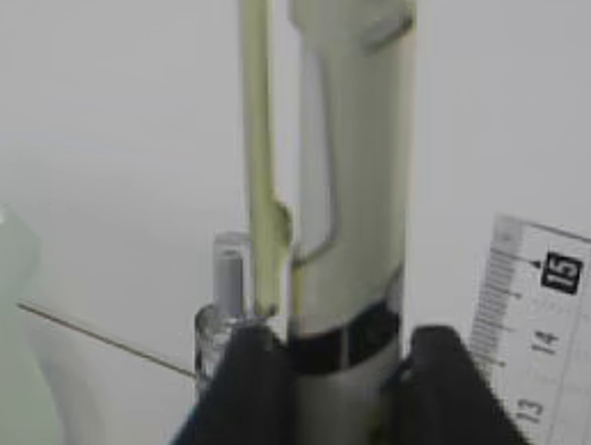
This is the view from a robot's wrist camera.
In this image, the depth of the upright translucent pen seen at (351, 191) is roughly 101 millimeters.
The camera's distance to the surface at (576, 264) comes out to 152 millimeters.
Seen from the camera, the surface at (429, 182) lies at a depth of 380 millimeters.
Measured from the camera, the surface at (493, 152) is 389 millimeters away.
